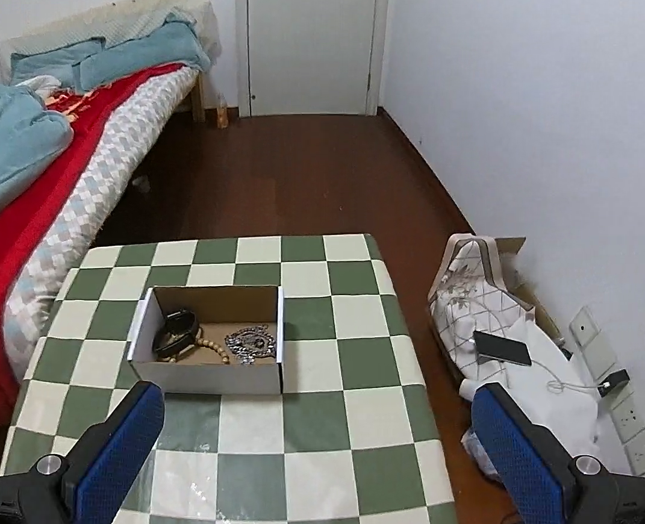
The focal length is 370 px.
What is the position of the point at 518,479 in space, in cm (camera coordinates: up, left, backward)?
(-5.5, -5.1, -7.4)

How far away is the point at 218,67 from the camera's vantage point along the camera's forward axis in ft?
6.815

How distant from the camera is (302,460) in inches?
14.60

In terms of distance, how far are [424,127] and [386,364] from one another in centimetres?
157.5

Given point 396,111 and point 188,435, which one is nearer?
point 188,435

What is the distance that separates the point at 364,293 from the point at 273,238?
0.645 ft

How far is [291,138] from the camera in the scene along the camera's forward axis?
2.091 meters

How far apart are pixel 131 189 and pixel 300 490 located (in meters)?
1.680

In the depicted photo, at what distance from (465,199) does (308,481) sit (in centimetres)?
129.8

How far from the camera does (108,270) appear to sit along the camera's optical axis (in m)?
0.578

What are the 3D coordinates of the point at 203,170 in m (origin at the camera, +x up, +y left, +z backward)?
(0.468, 0.599, -1.772)

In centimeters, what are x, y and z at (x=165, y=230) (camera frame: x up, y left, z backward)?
(12.8, 62.6, -138.8)

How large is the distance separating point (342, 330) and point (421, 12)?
1.756m

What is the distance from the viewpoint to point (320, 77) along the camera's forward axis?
223.1cm

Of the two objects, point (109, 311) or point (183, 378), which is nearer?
point (183, 378)

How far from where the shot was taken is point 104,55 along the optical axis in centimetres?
160.0

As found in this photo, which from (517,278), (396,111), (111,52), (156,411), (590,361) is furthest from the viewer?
(396,111)

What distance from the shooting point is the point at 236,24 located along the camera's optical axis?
75.20 inches

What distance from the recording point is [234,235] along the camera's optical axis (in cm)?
137.9

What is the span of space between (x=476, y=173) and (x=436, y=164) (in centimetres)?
38.7

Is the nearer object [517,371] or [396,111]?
[517,371]

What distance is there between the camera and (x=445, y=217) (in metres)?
1.571

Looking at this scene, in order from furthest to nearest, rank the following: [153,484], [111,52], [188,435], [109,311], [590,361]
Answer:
[111,52] → [590,361] → [109,311] → [188,435] → [153,484]
